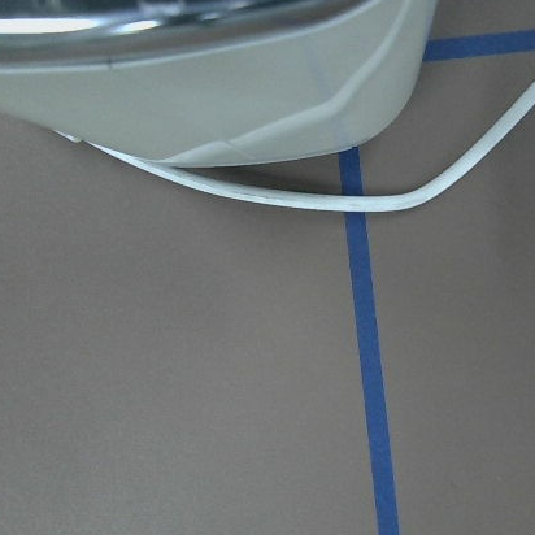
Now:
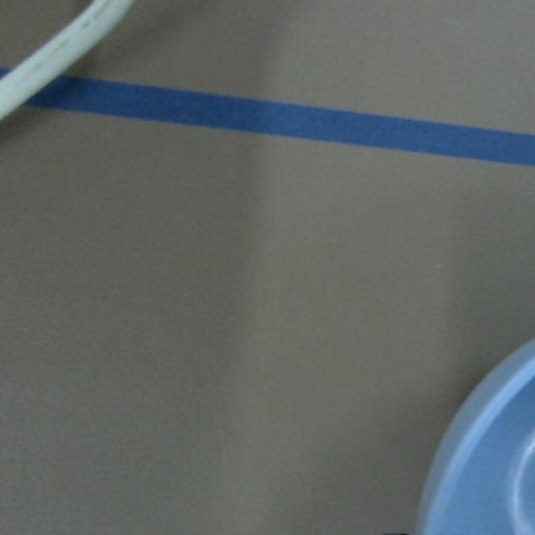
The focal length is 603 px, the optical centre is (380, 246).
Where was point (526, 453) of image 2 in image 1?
out of view
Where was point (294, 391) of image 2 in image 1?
out of view
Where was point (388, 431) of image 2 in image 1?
out of view
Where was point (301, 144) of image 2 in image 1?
out of view
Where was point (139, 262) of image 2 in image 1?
out of view
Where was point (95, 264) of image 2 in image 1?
out of view
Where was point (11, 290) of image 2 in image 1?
out of view
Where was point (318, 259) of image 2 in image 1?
out of view
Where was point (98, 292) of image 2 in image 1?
out of view
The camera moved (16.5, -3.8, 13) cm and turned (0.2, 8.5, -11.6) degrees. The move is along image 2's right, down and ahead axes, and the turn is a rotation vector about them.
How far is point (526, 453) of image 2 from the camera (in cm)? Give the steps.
Same point in image 1: out of view, so can't triangulate
Estimated depth ≈ 19.1 cm
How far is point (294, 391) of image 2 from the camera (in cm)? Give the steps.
Same point in image 1: out of view, so can't triangulate
Estimated depth ≈ 18.8 cm
